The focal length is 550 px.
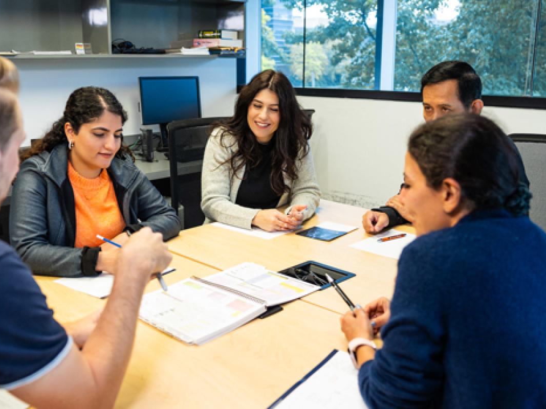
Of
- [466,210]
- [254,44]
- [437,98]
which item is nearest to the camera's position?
[466,210]

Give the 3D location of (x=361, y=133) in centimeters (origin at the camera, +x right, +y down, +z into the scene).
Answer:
(60, -48, 381)

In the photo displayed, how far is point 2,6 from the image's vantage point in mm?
3138

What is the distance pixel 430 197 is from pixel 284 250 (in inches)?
39.3

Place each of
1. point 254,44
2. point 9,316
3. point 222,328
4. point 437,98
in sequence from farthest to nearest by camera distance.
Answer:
point 254,44
point 437,98
point 222,328
point 9,316

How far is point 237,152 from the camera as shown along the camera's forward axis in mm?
2473

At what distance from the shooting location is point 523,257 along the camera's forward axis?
904 mm

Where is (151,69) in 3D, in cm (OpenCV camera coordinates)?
(-88, -98, 393)

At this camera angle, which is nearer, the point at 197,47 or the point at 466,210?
the point at 466,210

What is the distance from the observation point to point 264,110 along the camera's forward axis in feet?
8.17

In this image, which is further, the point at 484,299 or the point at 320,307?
the point at 320,307

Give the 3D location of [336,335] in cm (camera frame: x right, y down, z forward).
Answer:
(15, 31, 133)

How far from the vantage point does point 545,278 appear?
36.3 inches

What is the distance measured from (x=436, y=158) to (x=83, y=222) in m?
1.36

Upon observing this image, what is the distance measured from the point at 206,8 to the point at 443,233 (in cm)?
365

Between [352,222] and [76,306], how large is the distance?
1.23 meters

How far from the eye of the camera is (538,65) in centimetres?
315

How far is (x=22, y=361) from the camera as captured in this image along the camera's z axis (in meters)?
0.78

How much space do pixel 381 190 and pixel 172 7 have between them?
198cm

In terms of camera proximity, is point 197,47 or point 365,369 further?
point 197,47

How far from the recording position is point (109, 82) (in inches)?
146

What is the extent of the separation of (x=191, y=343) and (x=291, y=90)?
160 centimetres

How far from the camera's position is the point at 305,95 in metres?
4.15
